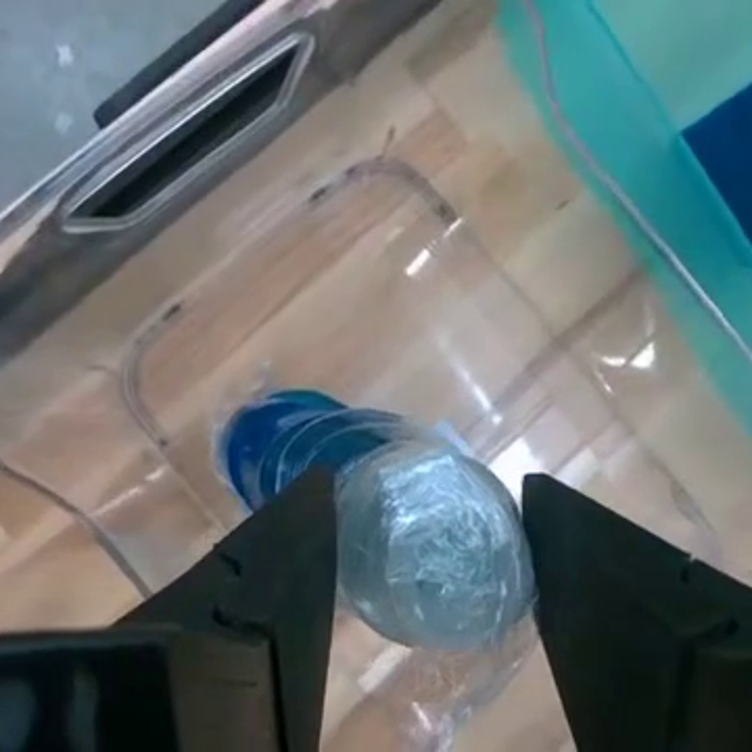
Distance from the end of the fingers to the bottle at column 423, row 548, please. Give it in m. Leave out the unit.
0.02
